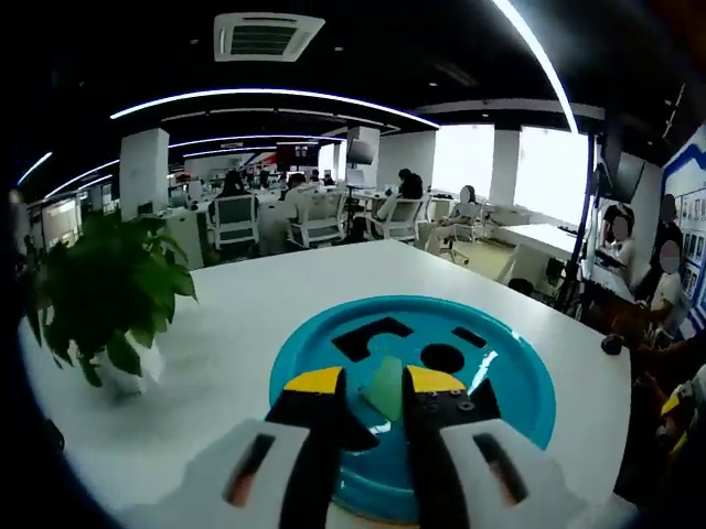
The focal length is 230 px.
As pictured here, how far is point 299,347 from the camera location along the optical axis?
0.150 meters

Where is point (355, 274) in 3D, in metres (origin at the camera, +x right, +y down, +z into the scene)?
(-0.043, 0.023, 0.750)

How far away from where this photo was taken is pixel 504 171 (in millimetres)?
3834

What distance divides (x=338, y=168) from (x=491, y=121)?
4014 mm

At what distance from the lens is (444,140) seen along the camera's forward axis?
15.462 ft

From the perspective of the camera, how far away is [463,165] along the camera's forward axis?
452.0cm

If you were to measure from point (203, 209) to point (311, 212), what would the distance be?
138.4 cm

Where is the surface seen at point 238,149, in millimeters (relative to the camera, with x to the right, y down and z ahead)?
(-3439, -3129, 4846)

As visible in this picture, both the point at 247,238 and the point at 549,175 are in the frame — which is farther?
the point at 549,175

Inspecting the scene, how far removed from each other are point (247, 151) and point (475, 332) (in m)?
6.663

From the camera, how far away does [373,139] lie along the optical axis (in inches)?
215.24

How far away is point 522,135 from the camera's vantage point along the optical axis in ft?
10.883

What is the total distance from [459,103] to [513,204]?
2275mm

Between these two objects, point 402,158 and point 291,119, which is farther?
point 402,158

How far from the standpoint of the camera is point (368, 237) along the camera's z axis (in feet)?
9.132

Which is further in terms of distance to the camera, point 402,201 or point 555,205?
point 555,205

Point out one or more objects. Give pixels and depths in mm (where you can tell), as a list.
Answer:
- potted plant (106, 298)
- white table (243, 320): 477 mm
- green block (385, 386): 110 mm
- teal lid (502, 375): 138 mm

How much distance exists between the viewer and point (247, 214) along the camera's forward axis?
2183 mm
